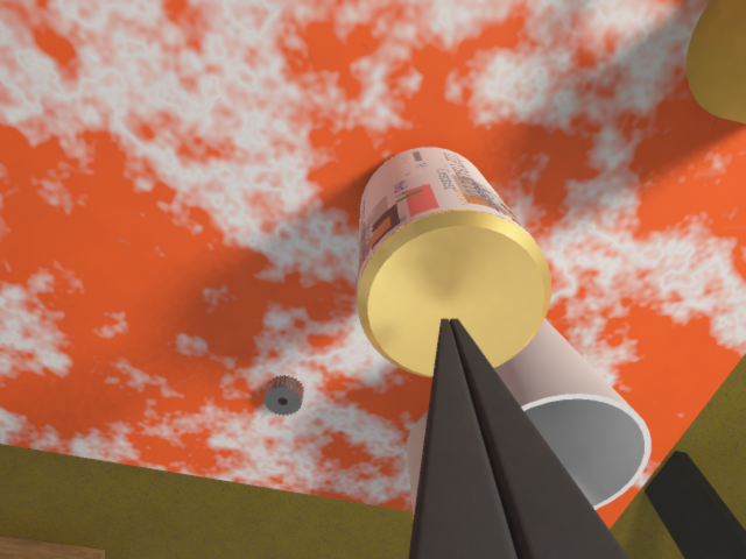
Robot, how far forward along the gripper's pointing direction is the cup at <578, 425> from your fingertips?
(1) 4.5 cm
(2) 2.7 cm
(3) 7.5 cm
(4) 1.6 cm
3
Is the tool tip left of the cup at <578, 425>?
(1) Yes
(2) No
1
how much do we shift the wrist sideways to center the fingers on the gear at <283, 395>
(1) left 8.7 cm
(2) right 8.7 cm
1
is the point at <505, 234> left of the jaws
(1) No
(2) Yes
1
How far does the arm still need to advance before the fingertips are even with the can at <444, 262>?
1.5 cm
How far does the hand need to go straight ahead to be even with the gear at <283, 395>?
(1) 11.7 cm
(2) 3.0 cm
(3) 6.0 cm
1
